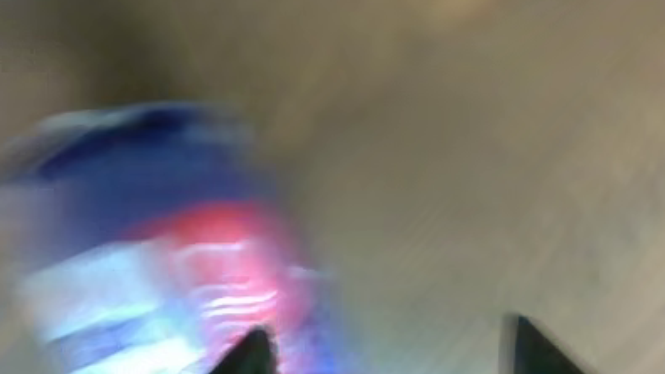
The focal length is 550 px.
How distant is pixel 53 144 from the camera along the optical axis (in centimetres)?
24.0

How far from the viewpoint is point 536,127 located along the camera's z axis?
30.4 centimetres

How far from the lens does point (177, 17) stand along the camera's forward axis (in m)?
0.257

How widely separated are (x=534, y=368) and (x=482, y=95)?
236mm

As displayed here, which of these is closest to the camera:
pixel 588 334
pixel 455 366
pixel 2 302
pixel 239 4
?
pixel 2 302

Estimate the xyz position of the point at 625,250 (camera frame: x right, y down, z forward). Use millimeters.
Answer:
(179, 39, 319)

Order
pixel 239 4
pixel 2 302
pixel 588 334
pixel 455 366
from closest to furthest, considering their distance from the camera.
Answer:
pixel 2 302
pixel 239 4
pixel 455 366
pixel 588 334

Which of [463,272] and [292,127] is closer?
[292,127]

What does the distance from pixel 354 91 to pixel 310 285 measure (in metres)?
0.099

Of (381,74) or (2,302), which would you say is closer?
(2,302)

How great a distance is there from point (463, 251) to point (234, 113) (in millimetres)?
139

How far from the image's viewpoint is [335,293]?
274mm

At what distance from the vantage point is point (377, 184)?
28.0 cm

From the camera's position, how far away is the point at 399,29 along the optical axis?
0.285m

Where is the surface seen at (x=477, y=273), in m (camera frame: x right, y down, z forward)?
(0.079, 0.047, 0.294)

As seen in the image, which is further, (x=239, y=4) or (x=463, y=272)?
(x=463, y=272)

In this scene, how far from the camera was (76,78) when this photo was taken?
24.7cm

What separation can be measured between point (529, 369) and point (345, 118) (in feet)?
0.675

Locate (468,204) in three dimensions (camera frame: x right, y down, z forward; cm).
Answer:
(7.5, 1.0, 29.3)

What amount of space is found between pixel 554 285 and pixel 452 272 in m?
0.067

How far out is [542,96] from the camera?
0.306 m

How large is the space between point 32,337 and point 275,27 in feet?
0.569

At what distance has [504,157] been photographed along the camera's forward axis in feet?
0.980
